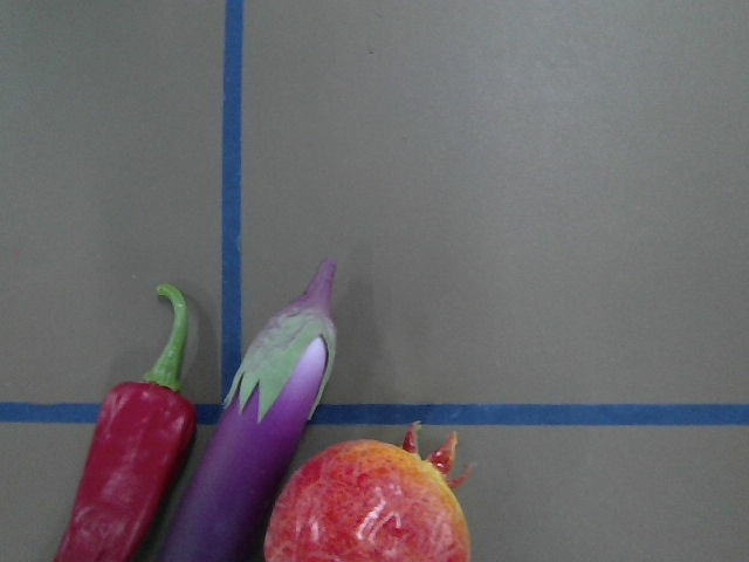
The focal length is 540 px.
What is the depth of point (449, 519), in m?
0.19
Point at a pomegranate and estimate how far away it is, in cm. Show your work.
Pixel: (365, 500)
Endpoints: (282, 492), (452, 492)
Apparent span = 452 - 282 = 170 px
Actual span ≈ 6.1 cm
Distance = focal length * actual span / apparent span = 540 * 6.1 / 170 = 19.4 cm
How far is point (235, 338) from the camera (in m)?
0.27
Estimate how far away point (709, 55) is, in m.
0.28
